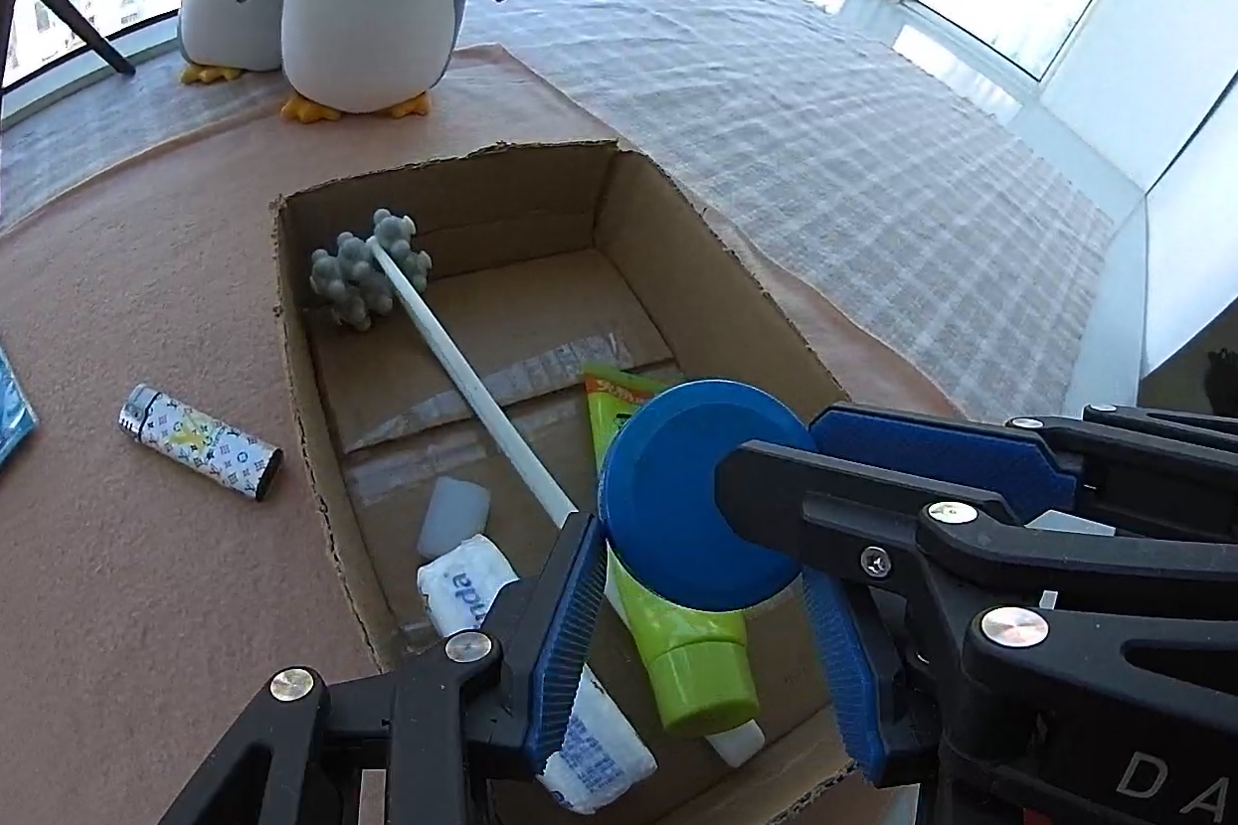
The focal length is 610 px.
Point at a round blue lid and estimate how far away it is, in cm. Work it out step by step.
Position in the image: (671, 536)
Opposite edges: (690, 606), (716, 380)
Apparent size = sqrt((716 - 690)**2 + (606 - 380)**2) = 227 px
Actual size ~ 4.7 cm
Depth = focal length * actual size / apparent size = 610 * 4.7 / 227 = 12.6 cm
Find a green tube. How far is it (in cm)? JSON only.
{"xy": [693, 653], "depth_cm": 15.2}
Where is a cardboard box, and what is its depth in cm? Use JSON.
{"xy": [572, 253], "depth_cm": 30.2}
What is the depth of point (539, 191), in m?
0.268
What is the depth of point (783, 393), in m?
0.238
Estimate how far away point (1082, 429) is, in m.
0.111
